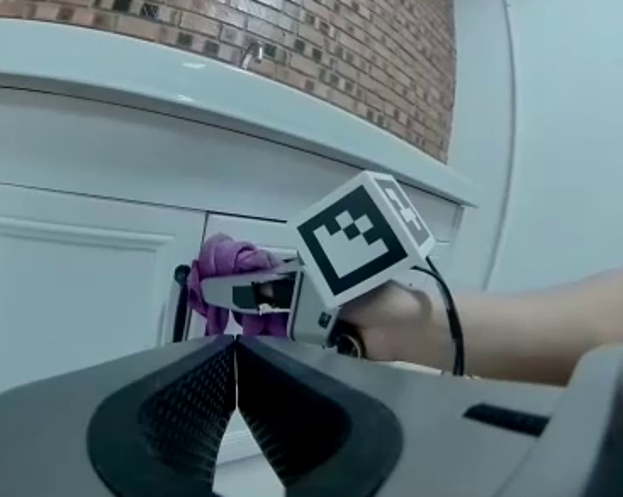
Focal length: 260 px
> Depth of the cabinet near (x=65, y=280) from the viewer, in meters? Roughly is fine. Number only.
0.18
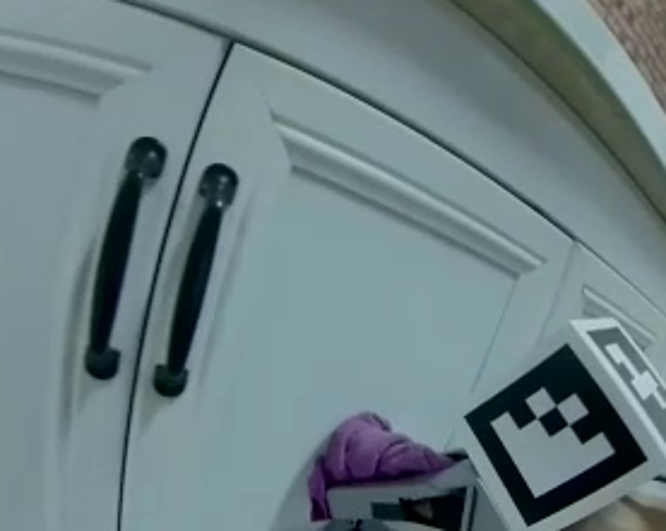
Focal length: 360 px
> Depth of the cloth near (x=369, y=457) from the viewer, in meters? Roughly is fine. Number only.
0.19
